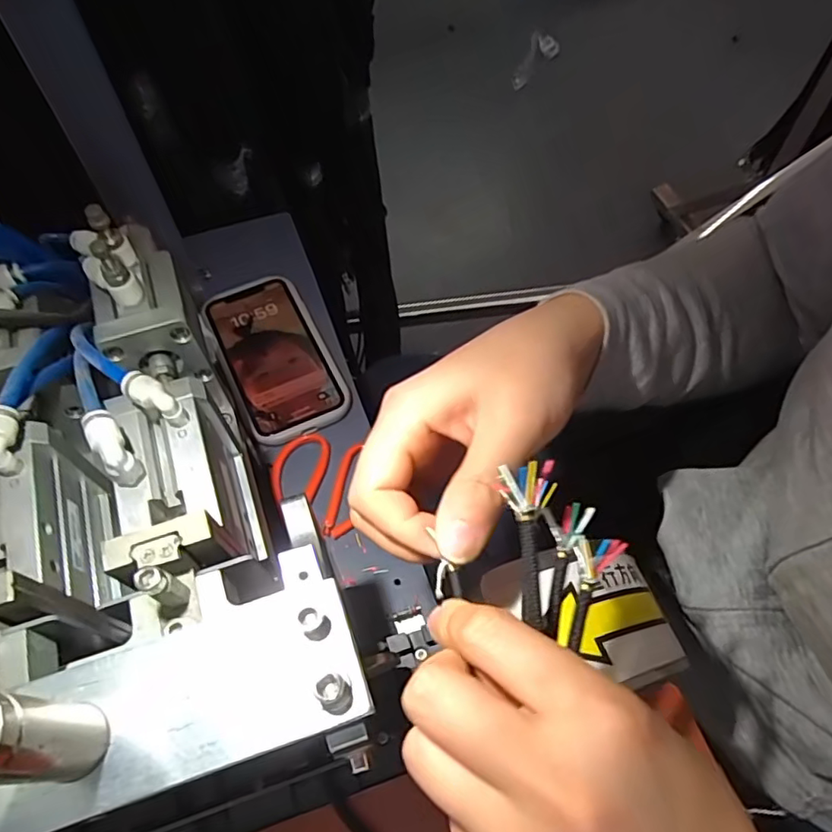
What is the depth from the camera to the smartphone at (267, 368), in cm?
46.0
